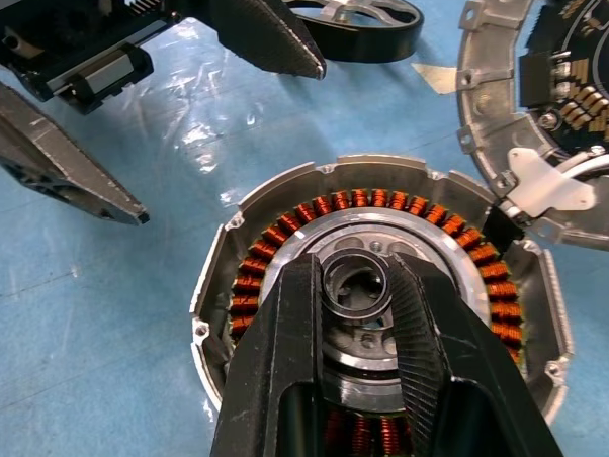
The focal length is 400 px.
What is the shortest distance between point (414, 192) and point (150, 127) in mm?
142

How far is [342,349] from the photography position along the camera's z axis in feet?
0.308

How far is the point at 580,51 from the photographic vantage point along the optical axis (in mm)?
100

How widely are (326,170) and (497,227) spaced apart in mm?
54

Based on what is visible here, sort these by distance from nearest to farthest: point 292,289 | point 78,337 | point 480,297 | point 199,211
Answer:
1. point 292,289
2. point 480,297
3. point 78,337
4. point 199,211

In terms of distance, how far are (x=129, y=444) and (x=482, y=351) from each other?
11.1cm

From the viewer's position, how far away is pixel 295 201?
0.426 ft

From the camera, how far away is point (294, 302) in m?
0.074

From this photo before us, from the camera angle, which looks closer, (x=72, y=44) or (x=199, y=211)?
(x=72, y=44)

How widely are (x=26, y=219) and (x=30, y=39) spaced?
80 millimetres

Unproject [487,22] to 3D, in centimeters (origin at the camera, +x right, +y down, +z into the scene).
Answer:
(5.2, -5.8, 11.1)

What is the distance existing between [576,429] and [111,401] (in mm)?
142

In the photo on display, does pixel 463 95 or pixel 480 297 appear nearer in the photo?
pixel 480 297

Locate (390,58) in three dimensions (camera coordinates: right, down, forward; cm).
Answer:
(4.3, -8.5, 19.9)

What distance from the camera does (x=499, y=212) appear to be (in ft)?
0.378

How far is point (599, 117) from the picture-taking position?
0.099 metres

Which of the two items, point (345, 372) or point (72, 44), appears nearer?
point (345, 372)

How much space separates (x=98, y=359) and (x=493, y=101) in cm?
15.3

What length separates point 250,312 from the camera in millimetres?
108

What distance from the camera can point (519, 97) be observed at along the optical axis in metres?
0.111

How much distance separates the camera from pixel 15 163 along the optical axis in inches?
4.03

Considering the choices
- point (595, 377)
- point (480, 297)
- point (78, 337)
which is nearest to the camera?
point (480, 297)

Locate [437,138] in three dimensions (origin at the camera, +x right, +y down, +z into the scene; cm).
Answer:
(6.1, -4.2, 18.3)
